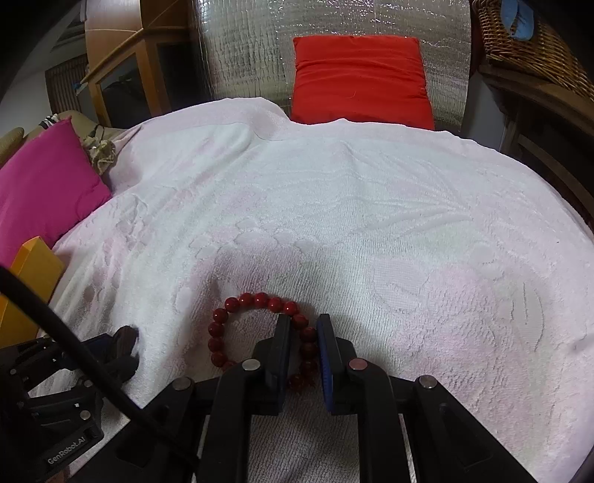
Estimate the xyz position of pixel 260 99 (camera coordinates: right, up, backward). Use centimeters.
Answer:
(-9.4, 37.9, -43.2)

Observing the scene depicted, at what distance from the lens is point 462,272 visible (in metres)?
0.128

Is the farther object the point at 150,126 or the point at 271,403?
the point at 150,126

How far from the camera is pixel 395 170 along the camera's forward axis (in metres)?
0.232

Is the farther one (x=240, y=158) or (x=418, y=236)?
(x=240, y=158)

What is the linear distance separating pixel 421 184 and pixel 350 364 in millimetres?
208

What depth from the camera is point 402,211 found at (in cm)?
17.5

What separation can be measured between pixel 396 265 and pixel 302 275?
6.0 cm

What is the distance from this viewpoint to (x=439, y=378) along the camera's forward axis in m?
0.090

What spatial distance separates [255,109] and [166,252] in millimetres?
370

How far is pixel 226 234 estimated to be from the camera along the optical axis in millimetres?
178

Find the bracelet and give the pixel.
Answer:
(237, 308)

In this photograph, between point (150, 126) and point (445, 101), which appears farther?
point (445, 101)

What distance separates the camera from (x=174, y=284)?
0.152m

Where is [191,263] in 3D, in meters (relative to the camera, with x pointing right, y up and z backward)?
(-0.084, -0.002, -0.161)

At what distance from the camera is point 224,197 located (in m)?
0.224

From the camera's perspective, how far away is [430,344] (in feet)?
0.336

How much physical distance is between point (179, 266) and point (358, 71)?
646 mm
